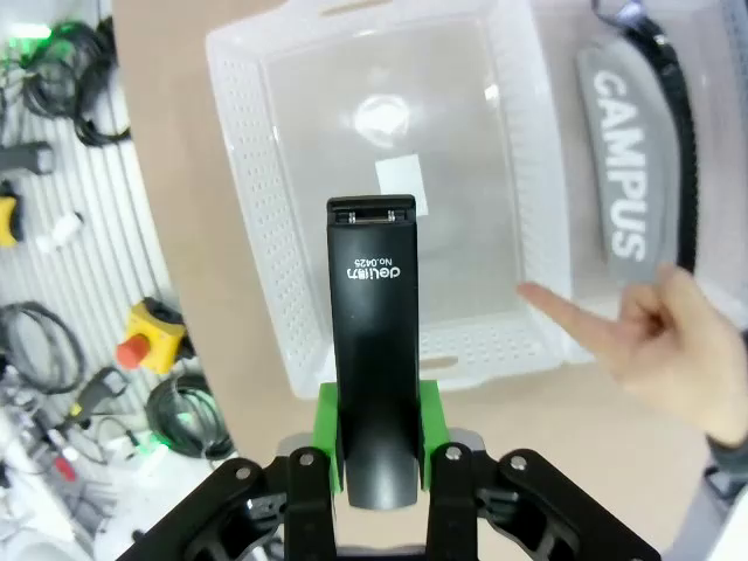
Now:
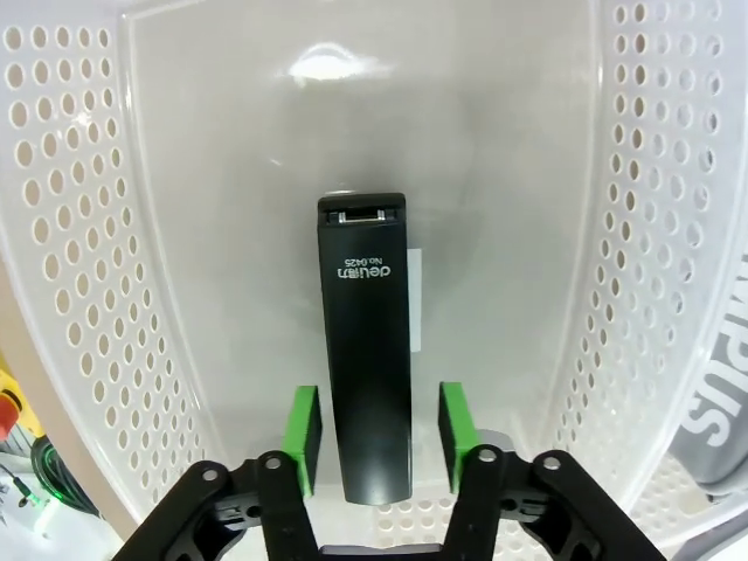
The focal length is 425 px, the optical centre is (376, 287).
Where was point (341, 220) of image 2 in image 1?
moved
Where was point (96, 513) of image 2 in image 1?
[199, 457]
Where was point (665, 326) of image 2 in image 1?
[538, 156]
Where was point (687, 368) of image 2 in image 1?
[549, 168]
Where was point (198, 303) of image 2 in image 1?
[307, 200]
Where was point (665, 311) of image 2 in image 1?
[536, 149]
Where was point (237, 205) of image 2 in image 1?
[327, 144]
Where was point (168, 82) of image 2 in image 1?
[288, 90]
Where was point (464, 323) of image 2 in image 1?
[450, 195]
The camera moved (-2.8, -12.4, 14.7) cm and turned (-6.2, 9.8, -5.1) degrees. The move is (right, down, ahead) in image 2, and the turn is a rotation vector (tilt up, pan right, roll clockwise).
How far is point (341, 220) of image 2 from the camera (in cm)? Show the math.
In image 1: it moved, so can't triangulate
Estimated depth: about 12.9 cm
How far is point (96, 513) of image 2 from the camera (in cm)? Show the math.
In image 1: (199, 457)
Lens distortion: too large to triangulate
Estimated depth: about 41.4 cm
